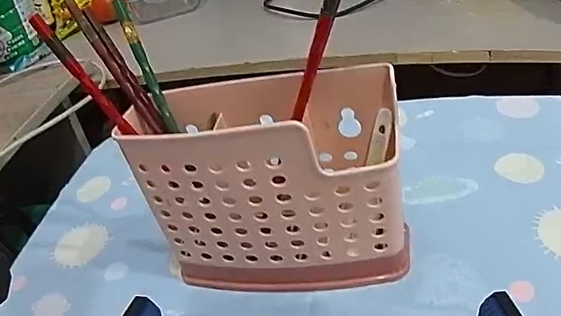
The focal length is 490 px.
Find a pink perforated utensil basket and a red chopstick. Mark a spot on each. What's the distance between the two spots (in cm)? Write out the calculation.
Pink perforated utensil basket: at (270, 204), depth ~ 31.8 cm
Red chopstick: at (59, 49), depth ~ 27.8 cm
Gap across the image ~ 16.8 cm
Depth gap = 31.8 - 27.8 = 4.0 cm
Straight-line distance = sqrt(gap across the image**2 + depth gap**2) = sqrt(16.8**2 + 4.0**2) = 17.3 cm
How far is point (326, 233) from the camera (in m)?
0.332
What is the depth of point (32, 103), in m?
0.579
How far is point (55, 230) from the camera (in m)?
0.473
